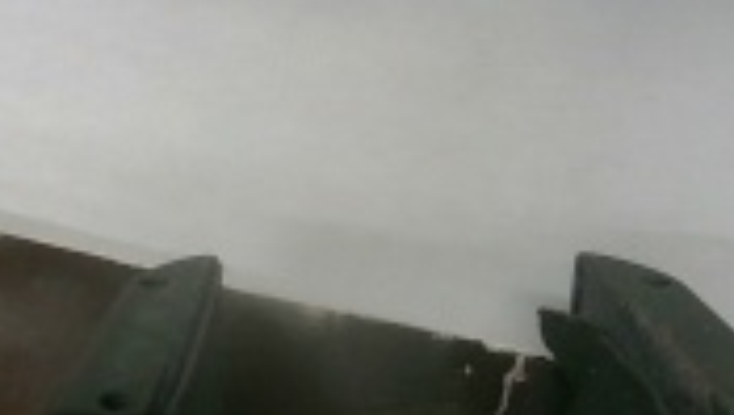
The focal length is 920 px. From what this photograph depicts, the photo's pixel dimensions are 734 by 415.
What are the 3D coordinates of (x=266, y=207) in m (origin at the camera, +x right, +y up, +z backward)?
(-0.013, 0.000, -0.119)

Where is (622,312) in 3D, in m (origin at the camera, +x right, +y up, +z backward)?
(0.023, -0.010, -0.084)

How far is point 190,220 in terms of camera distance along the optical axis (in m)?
0.119

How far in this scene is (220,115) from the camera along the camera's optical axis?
12.3 cm

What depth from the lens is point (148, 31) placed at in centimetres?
12.7

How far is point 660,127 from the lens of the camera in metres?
0.119

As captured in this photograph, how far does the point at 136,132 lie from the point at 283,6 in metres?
0.027

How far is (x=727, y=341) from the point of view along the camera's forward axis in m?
0.078

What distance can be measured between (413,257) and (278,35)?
3.6 cm

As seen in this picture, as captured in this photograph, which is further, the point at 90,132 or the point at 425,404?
the point at 90,132

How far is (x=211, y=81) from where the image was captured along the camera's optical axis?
12.5 cm

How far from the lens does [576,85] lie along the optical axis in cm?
12.1

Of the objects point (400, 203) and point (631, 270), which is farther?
point (400, 203)

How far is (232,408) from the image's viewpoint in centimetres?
9.3

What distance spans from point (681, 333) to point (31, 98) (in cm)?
9.1

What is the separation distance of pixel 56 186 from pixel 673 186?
80 millimetres

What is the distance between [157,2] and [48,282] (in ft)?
0.160

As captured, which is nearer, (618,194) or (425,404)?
(425,404)

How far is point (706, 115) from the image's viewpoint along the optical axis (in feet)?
0.391

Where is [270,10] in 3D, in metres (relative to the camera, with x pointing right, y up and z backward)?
(-0.013, 0.027, -0.127)

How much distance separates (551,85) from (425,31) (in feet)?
0.060
